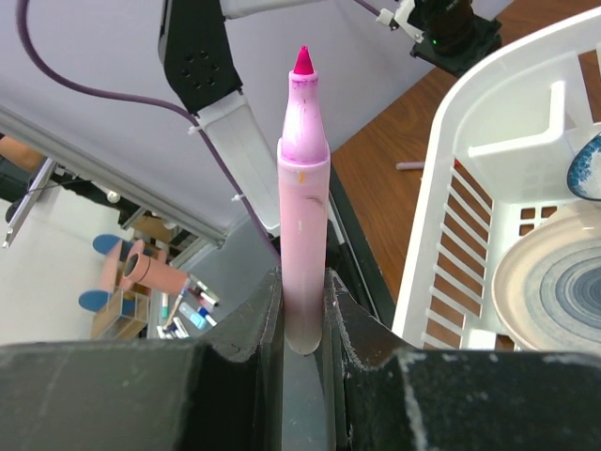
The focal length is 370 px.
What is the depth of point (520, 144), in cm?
37.5
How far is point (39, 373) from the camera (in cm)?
3.2
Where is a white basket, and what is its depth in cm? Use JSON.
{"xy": [514, 119], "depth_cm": 40.6}
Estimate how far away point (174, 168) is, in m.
0.75
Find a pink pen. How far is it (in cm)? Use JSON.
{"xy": [303, 150], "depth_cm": 9.4}
